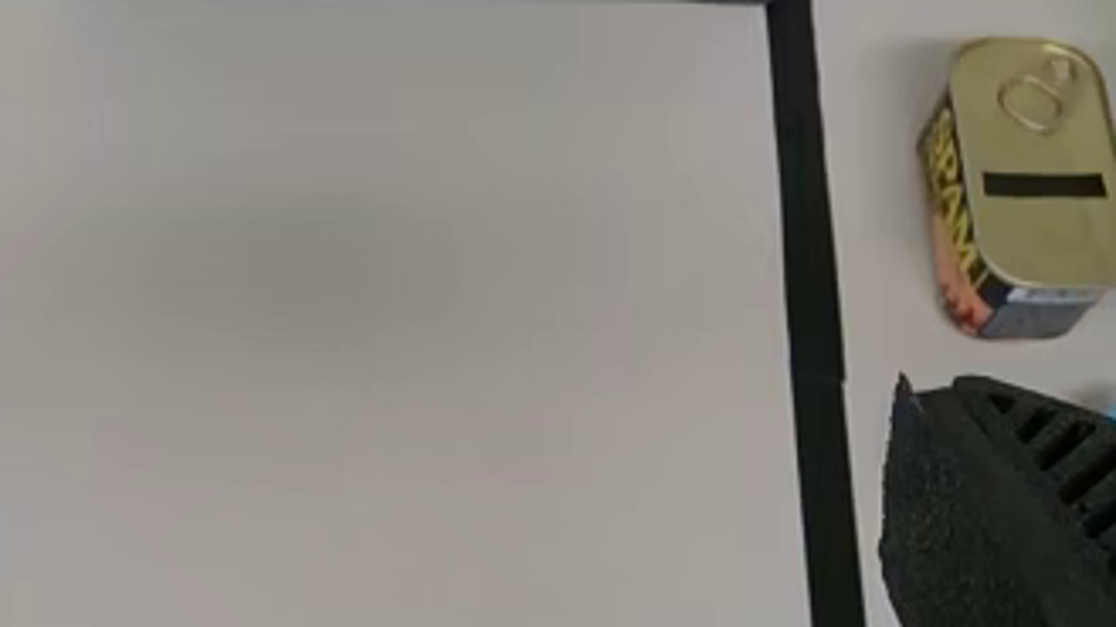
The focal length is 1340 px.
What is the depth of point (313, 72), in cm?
52.6
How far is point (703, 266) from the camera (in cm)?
49.3
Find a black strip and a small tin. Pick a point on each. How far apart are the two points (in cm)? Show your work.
Black strip: at (809, 218), depth: about 50.3 cm
Small tin: at (1019, 150), depth: about 46.2 cm
Gap in the image plane: about 6.8 cm
Depth gap = 50.3 - 46.2 = 4.1 cm
Total distance = sqrt(gap in the image plane^2 + depth gap^2) = sqrt(6.8^2 + 4.1^2) = 7.9 cm
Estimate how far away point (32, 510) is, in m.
0.45
